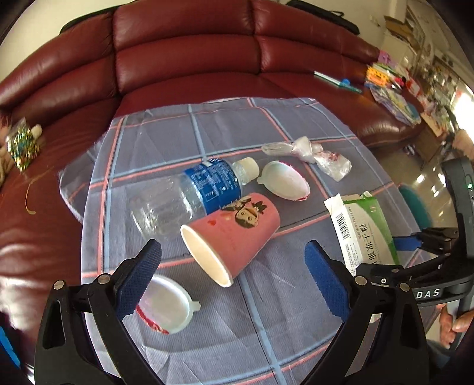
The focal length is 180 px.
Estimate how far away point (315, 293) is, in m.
0.173
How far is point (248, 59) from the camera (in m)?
0.728
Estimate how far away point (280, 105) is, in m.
0.425
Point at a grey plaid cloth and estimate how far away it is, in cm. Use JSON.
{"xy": [265, 329], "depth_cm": 15.0}
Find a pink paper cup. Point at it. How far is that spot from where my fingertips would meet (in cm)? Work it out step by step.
Where the fingertips would meet: pixel (230, 239), depth ≈ 13.1 cm
Pink paper cup: pixel (222, 241), depth ≈ 14.2 cm
Forward = object depth - fingertip depth = 14.2 - 13.1 = 1.1 cm
Right of the fingertips ≈ -0.6 cm
Down from the fingertips ≈ 0.4 cm
Straight-line distance = sqrt(forward^2 + right^2 + down^2) = sqrt(1.1^2 + (-0.6)^2 + 0.4^2) = 1.3 cm
